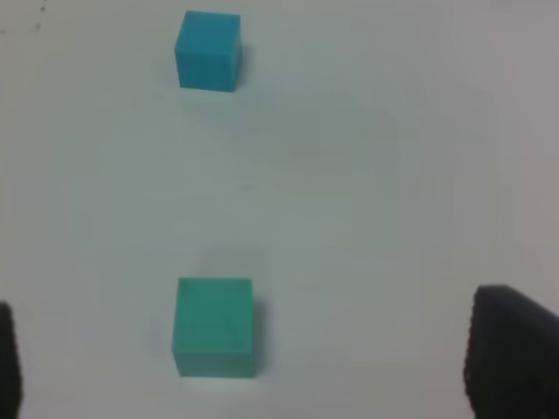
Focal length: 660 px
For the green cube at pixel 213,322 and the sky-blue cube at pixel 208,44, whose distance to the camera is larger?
The sky-blue cube.
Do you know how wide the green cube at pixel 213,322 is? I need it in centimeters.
3.7 centimeters.
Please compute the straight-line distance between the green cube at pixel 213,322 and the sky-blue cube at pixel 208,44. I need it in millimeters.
190 millimeters.
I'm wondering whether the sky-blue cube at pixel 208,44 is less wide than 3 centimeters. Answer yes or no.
No.
